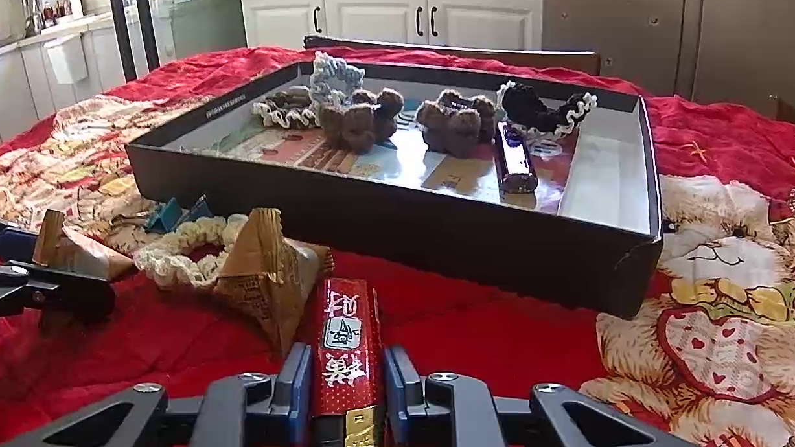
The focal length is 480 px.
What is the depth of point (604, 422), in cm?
7.3
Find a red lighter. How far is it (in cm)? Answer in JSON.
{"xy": [346, 411], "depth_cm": 12.0}
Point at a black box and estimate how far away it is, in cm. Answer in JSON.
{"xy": [591, 255], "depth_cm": 17.8}
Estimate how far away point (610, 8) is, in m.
1.025
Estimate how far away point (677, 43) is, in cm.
96.7
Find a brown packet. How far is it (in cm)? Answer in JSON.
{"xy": [267, 276], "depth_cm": 17.9}
